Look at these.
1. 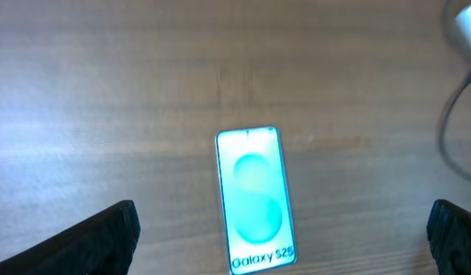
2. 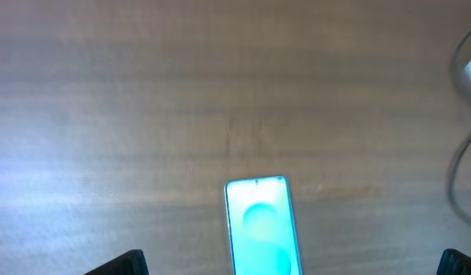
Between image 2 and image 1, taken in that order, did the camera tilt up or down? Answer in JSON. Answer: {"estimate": "down"}
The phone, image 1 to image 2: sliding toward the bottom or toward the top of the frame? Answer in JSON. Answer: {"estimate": "toward the bottom"}
